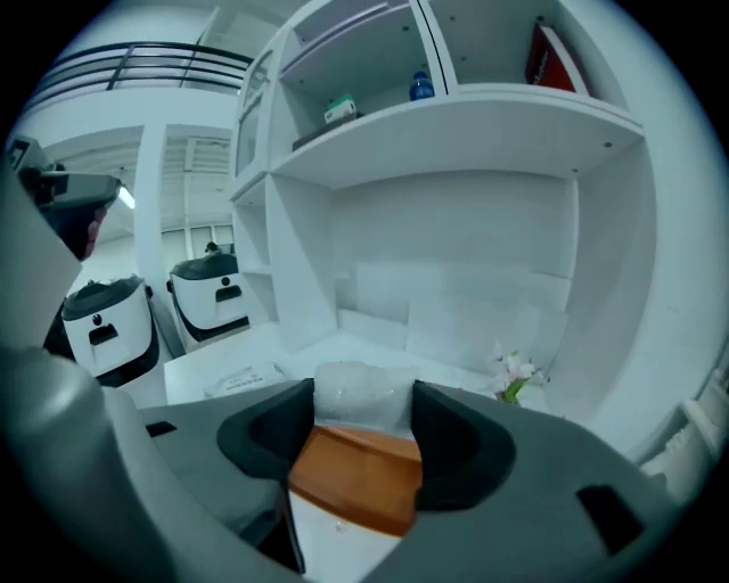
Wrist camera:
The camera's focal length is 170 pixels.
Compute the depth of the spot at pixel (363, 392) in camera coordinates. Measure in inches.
3.4 inches
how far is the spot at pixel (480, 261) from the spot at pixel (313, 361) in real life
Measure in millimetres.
539 millimetres
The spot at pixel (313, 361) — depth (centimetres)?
46.4 centimetres
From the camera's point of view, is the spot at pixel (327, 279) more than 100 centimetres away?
No
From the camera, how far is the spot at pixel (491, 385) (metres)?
0.342 metres
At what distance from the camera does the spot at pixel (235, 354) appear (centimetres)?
45.8 centimetres
